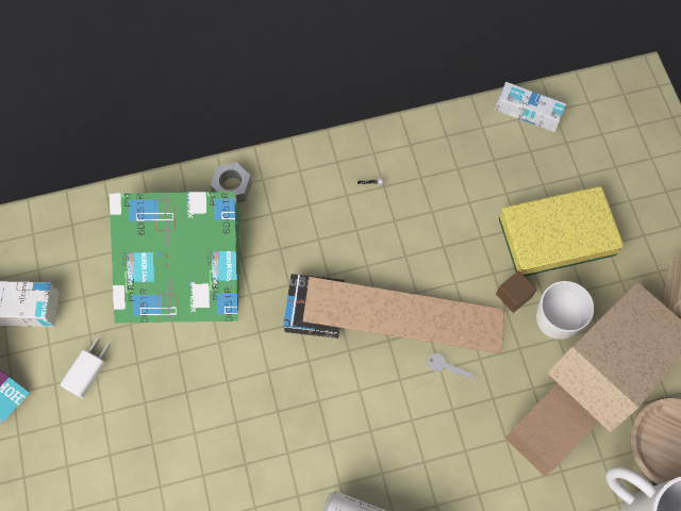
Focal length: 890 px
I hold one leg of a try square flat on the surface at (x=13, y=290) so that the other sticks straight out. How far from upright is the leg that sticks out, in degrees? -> 0 deg
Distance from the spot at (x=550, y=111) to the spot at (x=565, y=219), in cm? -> 13.2 centimeters
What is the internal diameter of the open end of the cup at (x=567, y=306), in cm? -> 5.0 centimeters
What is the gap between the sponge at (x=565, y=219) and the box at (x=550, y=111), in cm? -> 8.5 centimeters
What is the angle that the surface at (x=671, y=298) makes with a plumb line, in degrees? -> 0 deg
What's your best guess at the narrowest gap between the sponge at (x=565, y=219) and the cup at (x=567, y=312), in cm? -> 2.6 centimeters
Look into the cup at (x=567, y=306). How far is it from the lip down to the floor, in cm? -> 3.4 centimeters
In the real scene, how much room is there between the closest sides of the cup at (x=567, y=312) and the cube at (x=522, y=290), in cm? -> 0.8 centimeters
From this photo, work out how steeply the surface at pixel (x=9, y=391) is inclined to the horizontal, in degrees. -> 46 deg
